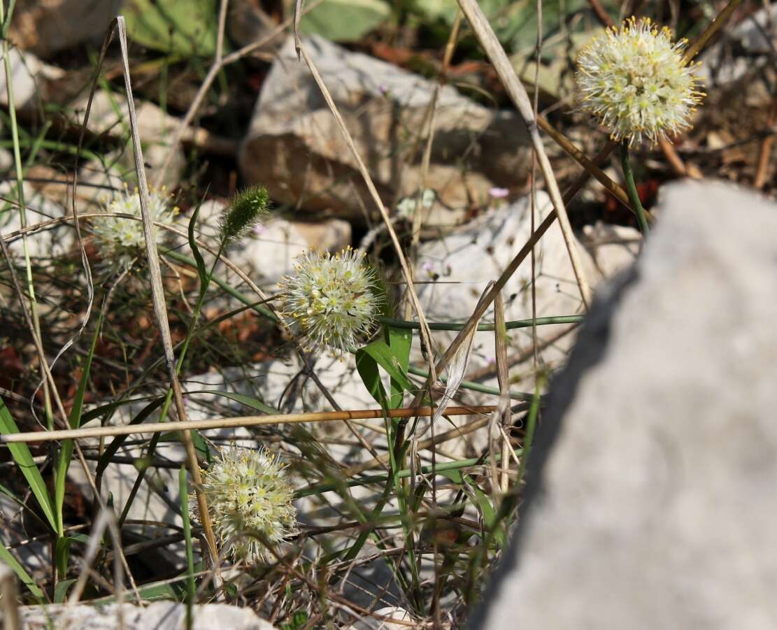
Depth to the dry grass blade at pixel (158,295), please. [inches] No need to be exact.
12 in.
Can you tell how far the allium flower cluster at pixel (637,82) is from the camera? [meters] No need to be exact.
0.33 m.
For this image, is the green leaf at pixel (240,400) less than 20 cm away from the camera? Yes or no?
No.
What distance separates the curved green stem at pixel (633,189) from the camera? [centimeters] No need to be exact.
33 cm.
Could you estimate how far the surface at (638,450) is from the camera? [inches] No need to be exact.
8 in.
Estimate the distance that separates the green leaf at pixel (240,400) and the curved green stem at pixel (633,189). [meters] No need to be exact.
0.13 m.
